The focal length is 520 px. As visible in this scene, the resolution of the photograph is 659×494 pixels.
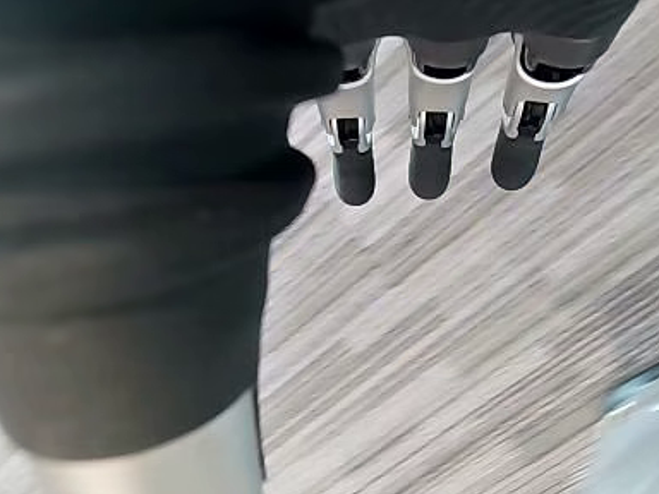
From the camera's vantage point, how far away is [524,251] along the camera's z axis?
0.583 meters

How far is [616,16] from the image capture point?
8.9 cm

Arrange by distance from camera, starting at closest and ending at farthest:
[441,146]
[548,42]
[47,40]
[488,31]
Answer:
[47,40], [488,31], [548,42], [441,146]

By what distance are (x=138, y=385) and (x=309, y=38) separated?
0.150 feet

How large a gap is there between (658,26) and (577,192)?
7.76 inches

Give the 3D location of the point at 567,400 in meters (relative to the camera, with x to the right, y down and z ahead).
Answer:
(0.270, 0.174, 0.558)

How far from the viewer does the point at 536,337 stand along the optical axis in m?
0.575

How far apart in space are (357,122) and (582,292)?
0.489m

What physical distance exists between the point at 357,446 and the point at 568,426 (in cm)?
27.1

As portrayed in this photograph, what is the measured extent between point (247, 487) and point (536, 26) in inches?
3.61

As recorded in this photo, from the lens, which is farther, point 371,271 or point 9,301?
point 371,271

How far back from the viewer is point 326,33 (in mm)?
71

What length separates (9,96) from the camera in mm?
50

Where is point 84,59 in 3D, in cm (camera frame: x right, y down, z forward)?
(-2.1, -1.7, 4.9)

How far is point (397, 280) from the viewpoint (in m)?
0.660

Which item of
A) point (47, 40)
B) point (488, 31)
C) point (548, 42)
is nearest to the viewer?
point (47, 40)

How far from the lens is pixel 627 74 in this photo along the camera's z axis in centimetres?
52.9

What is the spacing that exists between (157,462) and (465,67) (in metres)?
0.117

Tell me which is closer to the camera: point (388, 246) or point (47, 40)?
point (47, 40)

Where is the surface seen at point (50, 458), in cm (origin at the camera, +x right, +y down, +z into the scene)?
(-3.4, 2.6, 6.9)

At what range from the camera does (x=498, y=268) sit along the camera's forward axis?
59.8 centimetres

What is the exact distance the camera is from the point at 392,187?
667 mm

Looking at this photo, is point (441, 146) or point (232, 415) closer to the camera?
point (232, 415)
